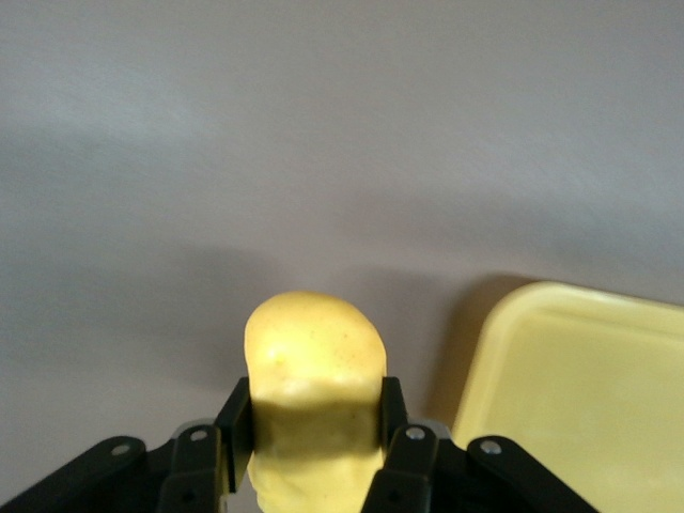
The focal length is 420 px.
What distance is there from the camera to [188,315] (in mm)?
258

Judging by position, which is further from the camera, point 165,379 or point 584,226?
point 165,379

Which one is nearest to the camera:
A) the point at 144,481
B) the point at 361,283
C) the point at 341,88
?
the point at 144,481

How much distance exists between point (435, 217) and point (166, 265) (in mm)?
165

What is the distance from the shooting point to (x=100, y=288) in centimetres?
25.5

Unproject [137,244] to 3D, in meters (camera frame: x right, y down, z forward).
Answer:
(-0.126, -0.010, 0.249)

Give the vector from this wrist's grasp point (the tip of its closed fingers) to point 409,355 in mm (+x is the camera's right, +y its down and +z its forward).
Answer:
(51, -3, 98)

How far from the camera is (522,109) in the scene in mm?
232

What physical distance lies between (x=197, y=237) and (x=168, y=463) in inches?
6.29

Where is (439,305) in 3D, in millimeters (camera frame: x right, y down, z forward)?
(58, 27, 255)

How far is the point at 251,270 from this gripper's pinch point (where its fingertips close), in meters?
0.114

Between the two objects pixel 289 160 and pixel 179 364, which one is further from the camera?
pixel 179 364

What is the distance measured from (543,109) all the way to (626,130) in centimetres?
5.0

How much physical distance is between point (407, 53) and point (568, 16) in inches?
3.49

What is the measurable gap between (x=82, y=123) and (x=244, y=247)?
0.378 feet

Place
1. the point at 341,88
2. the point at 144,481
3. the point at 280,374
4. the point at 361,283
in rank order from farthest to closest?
1. the point at 361,283
2. the point at 341,88
3. the point at 280,374
4. the point at 144,481

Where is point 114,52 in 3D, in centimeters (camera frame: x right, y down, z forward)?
(-12.8, -11.6, 22.8)

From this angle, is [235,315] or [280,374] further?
[235,315]

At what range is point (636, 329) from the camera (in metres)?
0.258

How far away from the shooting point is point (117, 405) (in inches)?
10.65

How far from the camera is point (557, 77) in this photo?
229 mm

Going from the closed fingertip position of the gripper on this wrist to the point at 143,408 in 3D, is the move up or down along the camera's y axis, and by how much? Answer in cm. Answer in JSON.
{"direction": "down", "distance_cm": 3.5}

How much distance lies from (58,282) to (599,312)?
0.330m

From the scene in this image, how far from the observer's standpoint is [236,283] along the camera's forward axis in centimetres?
25.4

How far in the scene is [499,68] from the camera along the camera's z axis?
228 millimetres

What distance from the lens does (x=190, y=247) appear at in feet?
0.818

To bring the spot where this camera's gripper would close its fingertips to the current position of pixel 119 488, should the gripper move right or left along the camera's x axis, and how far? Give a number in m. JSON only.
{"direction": "left", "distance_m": 0.045}
